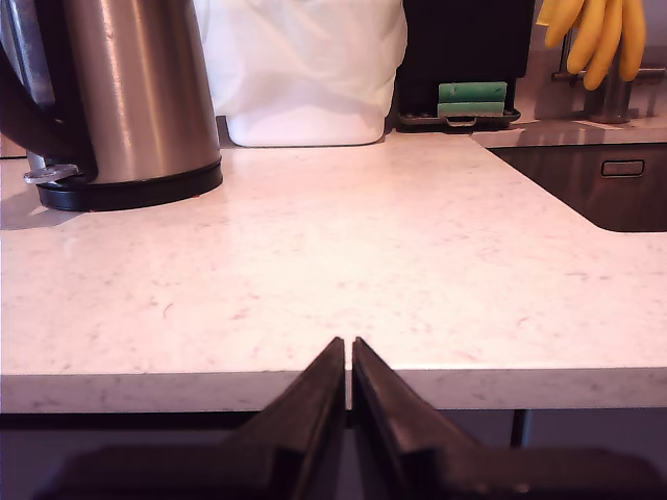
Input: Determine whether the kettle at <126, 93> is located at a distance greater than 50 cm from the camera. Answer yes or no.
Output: No
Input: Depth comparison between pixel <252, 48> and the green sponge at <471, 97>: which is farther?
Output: green sponge at <471, 97>
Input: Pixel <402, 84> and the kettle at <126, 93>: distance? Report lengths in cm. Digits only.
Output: 44.7
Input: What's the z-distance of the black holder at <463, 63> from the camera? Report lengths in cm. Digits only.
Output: 68.6
